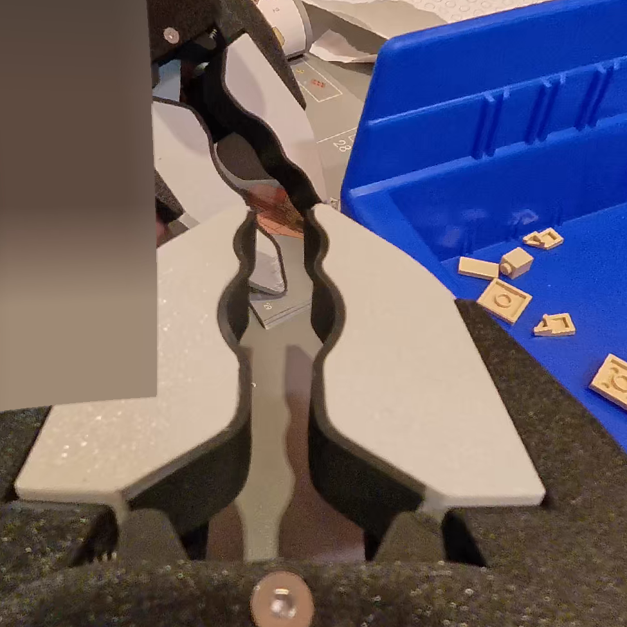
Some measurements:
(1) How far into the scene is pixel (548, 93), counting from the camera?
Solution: ~7.1 inches
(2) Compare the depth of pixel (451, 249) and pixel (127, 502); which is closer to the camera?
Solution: pixel (127, 502)
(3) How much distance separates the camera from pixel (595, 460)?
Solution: ~2.9 inches
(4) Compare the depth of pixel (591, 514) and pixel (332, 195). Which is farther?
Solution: pixel (332, 195)
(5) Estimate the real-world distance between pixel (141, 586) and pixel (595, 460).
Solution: ~2.3 inches
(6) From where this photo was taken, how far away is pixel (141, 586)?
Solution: ~2.1 inches
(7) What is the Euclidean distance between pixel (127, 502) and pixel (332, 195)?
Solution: ~8.3 inches
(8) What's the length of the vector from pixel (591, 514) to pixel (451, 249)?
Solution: ~6.6 inches
